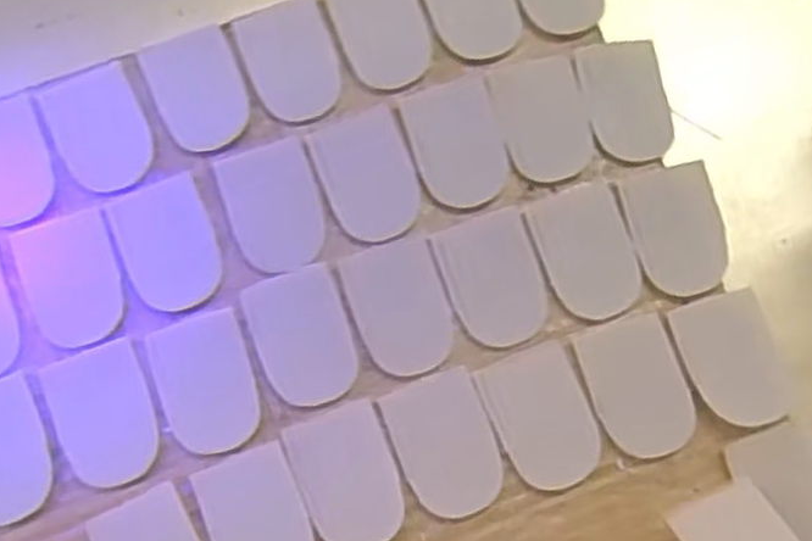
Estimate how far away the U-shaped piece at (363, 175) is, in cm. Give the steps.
Endpoints: (344, 118), (393, 238)
True size ≈ 4.7 cm
Size in the image = sqrt((393 - 344)^2 + (238 - 118)^2) = 130 px
Focal length ≈ 880 px
Depth = focal length * true size / size in the image = 880 * 4.7 / 130 = 31.8 cm
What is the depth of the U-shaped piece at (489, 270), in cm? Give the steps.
Endpoints: (474, 217), (519, 344)
True size ≈ 4.8 cm
Size in the image = sqrt((519 - 474)^2 + (344 - 217)^2) = 135 px
Depth = focal length * true size / size in the image = 880 * 4.8 / 135 = 31.3 cm
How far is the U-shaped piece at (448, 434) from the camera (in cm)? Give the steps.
Endpoints: (419, 380), (473, 515)
True size ≈ 4.9 cm
Size in the image = sqrt((473 - 419)^2 + (515 - 380)^2) = 145 px
Depth = focal length * true size / size in the image = 880 * 4.9 / 145 = 29.7 cm
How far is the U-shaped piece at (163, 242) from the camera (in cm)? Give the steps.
Endpoints: (144, 186), (191, 309)
True size ≈ 4.6 cm
Size in the image = sqrt((191 - 144)^2 + (309 - 186)^2) = 132 px
Depth = focal length * true size / size in the image = 880 * 4.6 / 132 = 30.7 cm
